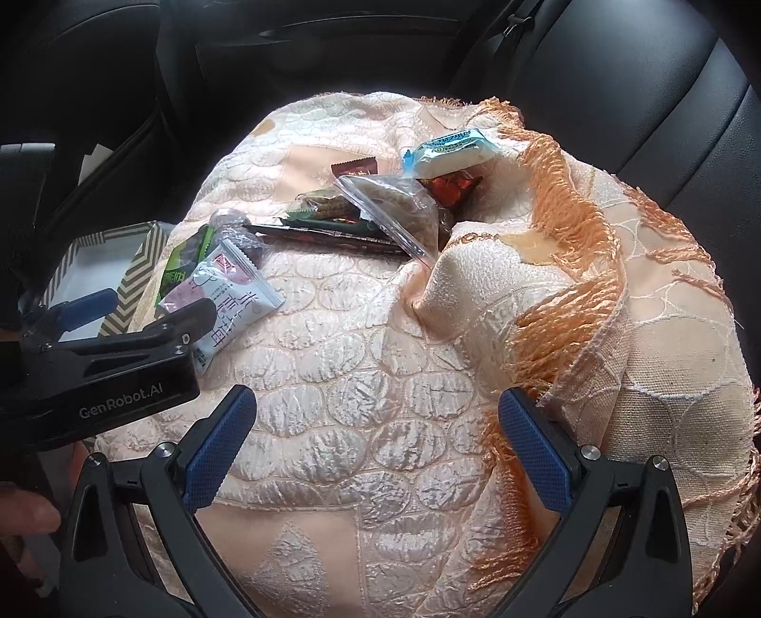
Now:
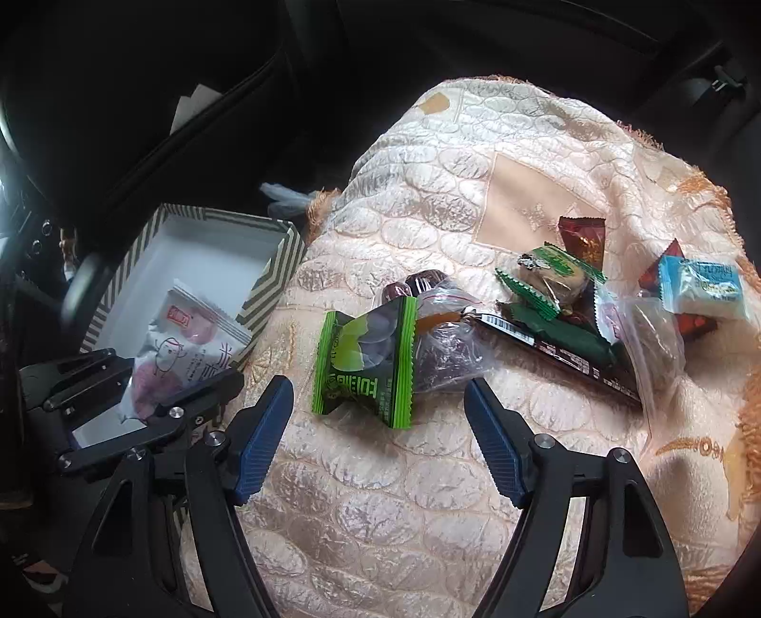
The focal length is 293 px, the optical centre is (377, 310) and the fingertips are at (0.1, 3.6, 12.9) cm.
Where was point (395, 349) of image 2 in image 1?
[197, 255]
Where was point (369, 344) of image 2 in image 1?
[184, 254]
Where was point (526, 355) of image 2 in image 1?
[295, 243]
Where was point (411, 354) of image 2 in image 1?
[205, 255]
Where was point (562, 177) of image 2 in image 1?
[349, 146]
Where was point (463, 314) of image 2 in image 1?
[239, 223]
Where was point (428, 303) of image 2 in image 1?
[217, 223]
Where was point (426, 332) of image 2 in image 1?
[213, 238]
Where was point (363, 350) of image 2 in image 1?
[181, 257]
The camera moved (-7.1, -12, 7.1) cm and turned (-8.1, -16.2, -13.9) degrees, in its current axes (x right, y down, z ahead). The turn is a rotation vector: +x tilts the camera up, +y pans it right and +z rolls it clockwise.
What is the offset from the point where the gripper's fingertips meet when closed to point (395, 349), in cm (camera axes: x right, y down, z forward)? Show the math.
In image 1: (197, 255)
Lens distortion: too large to triangulate
Estimated depth ≈ 13.2 cm
Right of the camera = (x − centre x) × depth ÷ focal length = (395 − 377) × 13.2 ÷ 293 = 0.8 cm
Down from the camera = (y − centre y) × depth ÷ focal length = (349 − 310) × 13.2 ÷ 293 = 1.8 cm
Offset = (right, down, depth) − fingertips = (0.8, 1.8, 13.2) − (0.1, 3.6, 12.9) = (0.7, -1.8, 0.3) cm
Between the fingers? maybe
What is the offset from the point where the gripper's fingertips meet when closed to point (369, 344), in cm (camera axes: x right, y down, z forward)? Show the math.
In image 1: (184, 254)
Lens distortion: too large to triangulate
Estimated depth ≈ 13.8 cm
Right of the camera = (x − centre x) × depth ÷ focal length = (369 − 377) × 13.8 ÷ 293 = -0.4 cm
Down from the camera = (y − centre y) × depth ÷ focal length = (344 − 310) × 13.8 ÷ 293 = 1.6 cm
Offset = (right, down, depth) − fingertips = (-0.4, 1.6, 13.8) − (0.1, 3.6, 12.9) = (-0.5, -2.0, 0.9) cm
Between the fingers? maybe
